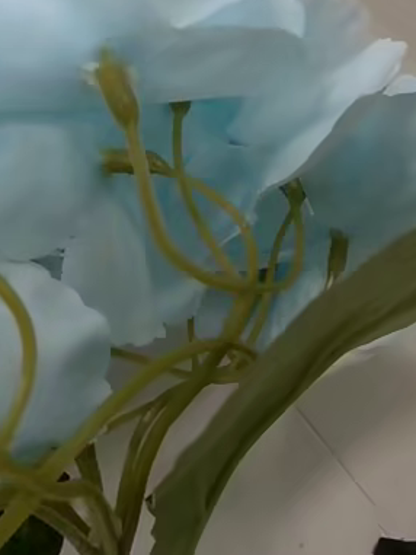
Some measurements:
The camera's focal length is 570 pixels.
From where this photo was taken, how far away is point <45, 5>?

6.6 centimeters

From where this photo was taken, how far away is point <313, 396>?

13.5 centimeters

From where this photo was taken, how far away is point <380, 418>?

13.5 centimeters

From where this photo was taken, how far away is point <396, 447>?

13.5 centimeters

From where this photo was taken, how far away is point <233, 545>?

13.2 centimeters

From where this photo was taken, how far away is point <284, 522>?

13.3 centimeters

